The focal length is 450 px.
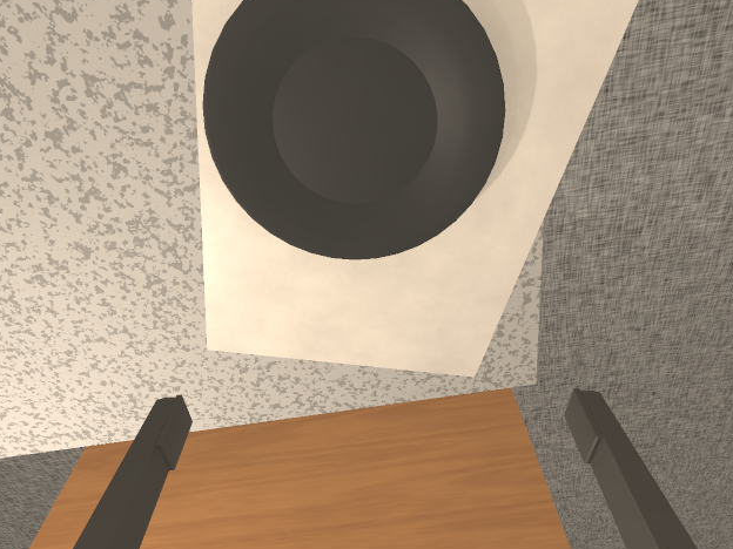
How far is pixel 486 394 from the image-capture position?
74.2 centimetres

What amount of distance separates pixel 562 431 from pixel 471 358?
5.528 ft

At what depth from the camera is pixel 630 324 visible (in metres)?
1.577

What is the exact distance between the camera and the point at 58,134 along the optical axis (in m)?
0.353

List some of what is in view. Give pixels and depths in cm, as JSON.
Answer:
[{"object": "plate", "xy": [354, 116], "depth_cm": 34.5}]

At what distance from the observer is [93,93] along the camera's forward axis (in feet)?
1.104

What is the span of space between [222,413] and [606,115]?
3.821 ft

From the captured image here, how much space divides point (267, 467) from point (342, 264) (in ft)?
1.443

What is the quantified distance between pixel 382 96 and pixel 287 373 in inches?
12.48

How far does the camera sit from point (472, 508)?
0.598 metres

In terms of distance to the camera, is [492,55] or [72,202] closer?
[492,55]

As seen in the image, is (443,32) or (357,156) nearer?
(443,32)

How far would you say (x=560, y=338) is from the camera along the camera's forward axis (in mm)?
1608

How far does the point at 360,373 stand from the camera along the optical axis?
512mm

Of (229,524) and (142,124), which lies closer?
(142,124)

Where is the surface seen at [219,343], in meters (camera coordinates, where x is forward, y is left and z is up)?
(0.480, 0.157, -0.073)

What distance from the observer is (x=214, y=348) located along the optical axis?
485 millimetres

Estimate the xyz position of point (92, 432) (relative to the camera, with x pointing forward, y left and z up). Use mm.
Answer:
(561, 341, -197)
